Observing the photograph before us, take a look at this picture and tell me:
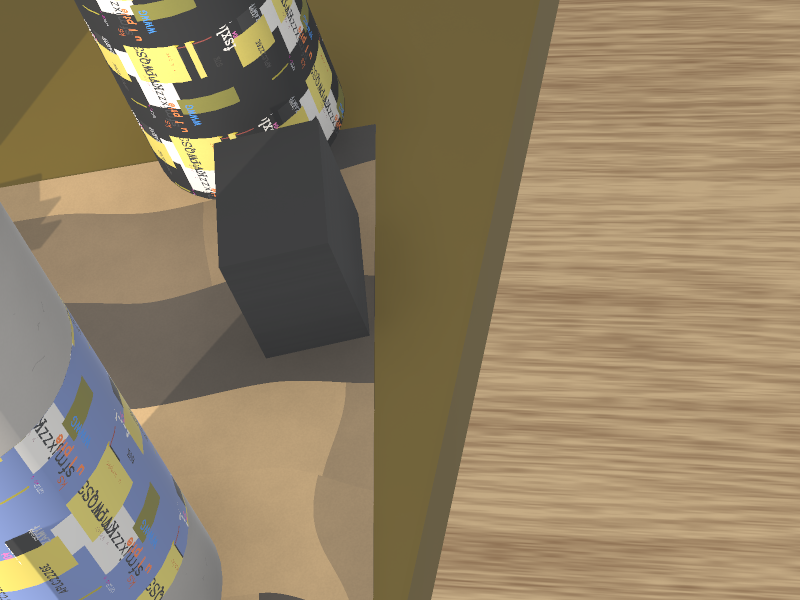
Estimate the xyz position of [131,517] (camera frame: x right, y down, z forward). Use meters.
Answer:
(-0.090, 0.073, 0.739)

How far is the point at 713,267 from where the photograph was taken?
1.74m

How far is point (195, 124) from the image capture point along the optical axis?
2.889 feet

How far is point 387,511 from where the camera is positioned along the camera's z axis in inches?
32.15

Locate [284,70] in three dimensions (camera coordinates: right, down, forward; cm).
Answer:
(-4.6, -9.2, 87.8)

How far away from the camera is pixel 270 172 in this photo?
2.780 feet

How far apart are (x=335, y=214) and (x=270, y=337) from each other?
0.183 ft

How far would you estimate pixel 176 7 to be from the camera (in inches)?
32.60

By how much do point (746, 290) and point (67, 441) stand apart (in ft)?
3.59

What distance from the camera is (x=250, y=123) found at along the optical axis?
884 millimetres

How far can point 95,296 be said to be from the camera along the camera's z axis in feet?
3.00

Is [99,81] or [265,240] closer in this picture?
[265,240]

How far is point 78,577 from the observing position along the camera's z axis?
2.404ft

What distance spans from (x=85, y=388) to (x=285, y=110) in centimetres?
22.2

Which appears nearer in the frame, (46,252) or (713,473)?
(46,252)

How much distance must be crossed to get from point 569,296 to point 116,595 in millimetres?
1044

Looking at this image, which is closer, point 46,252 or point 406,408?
point 406,408

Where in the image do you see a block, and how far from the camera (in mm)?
(290, 239), 825 mm
